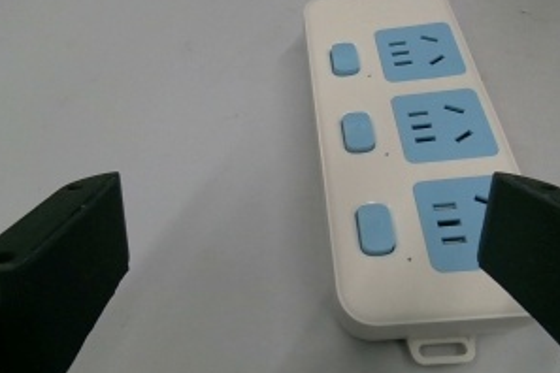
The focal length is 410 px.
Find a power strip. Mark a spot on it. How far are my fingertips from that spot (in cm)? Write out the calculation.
Where the fingertips would meet: at (310, 194), depth ~ 11.2 cm
Power strip: at (415, 151), depth ~ 15.4 cm
Ahead = object depth - fingertip depth = 15.4 - 11.2 = 4.2 cm
Right of the fingertips ~ 4.4 cm
Down from the fingertips ~ -1.5 cm
Distance = sqrt(ahead**2 + right**2 + down**2) = sqrt(4.2**2 + 4.4**2 + (-1.5)**2) = 6.3 cm
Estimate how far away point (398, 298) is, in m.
0.13
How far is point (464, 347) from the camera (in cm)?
14.2
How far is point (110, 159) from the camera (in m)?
0.21
